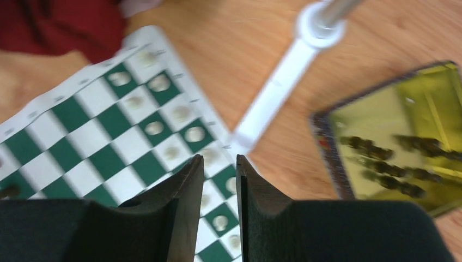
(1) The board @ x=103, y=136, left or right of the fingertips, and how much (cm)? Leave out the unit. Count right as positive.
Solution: -15.3
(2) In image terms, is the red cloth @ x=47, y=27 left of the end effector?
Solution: Yes
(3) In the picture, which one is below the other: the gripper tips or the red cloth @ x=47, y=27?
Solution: The gripper tips
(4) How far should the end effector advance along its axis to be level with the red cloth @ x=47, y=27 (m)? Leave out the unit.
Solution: 0.150
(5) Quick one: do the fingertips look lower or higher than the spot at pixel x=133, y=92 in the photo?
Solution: Lower
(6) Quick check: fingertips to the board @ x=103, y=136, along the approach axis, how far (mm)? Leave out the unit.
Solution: 102
